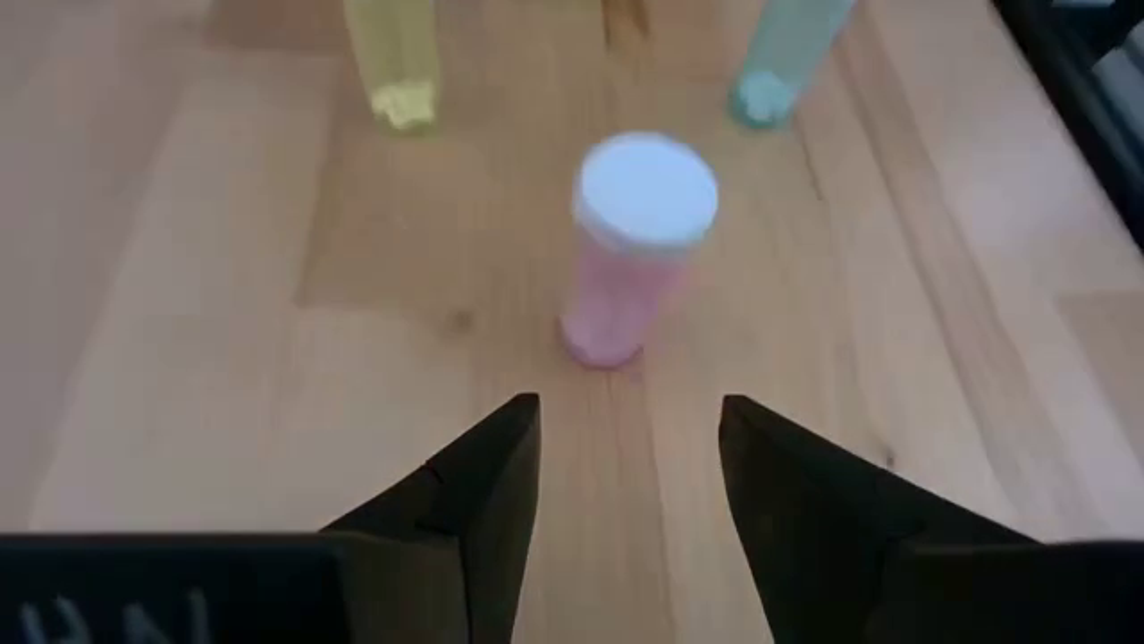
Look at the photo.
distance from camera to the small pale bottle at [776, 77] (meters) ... 0.189
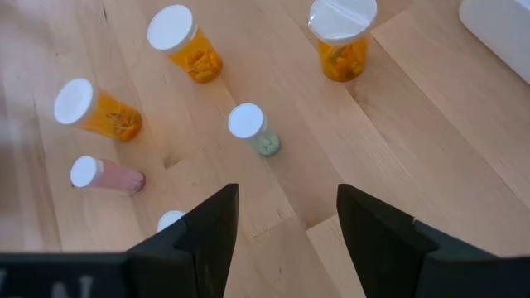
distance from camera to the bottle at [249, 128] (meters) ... 0.185
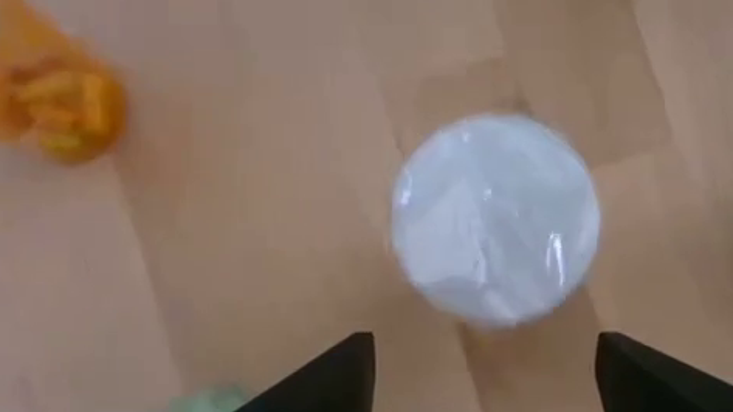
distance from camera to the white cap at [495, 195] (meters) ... 0.107
